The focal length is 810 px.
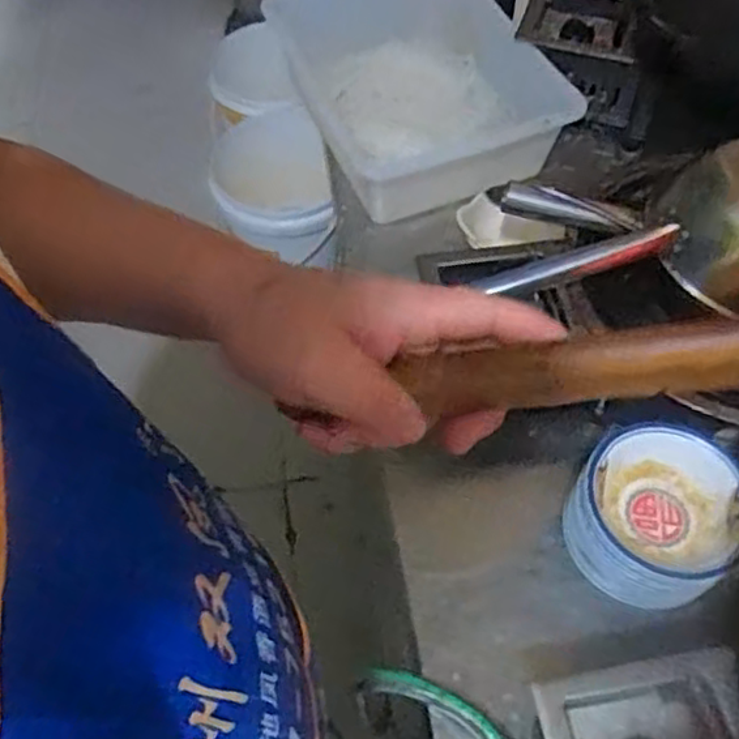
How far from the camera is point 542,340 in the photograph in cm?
34.4

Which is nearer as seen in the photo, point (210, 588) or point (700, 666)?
point (210, 588)

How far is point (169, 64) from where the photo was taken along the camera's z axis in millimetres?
2183

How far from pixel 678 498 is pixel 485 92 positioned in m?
0.555

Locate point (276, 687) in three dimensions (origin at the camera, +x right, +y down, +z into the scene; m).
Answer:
(-0.043, 0.147, 0.380)

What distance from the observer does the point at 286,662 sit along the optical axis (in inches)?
15.89

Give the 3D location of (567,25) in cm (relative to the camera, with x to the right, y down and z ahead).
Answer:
(24.8, -43.2, 101.1)

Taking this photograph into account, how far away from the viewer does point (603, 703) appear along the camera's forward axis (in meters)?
0.590

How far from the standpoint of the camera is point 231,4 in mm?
2057

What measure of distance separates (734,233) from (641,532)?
0.254 m

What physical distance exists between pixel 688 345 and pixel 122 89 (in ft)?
7.430

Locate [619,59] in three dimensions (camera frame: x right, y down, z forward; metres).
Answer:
(0.284, -0.353, 0.919)

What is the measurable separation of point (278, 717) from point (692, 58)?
853 mm

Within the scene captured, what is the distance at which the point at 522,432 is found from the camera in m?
0.829

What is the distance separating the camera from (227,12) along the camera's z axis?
207.4 centimetres

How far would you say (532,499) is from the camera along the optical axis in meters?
0.777

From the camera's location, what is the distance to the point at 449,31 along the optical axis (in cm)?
104.6

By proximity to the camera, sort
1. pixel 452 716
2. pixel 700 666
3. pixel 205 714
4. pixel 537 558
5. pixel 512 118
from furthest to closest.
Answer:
1. pixel 512 118
2. pixel 537 558
3. pixel 452 716
4. pixel 700 666
5. pixel 205 714

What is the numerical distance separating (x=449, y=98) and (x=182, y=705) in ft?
2.810

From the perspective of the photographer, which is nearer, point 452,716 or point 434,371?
point 434,371

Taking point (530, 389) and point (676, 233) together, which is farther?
point (676, 233)

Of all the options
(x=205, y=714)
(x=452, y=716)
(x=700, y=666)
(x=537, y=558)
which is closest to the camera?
(x=205, y=714)

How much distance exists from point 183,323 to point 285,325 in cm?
8.7
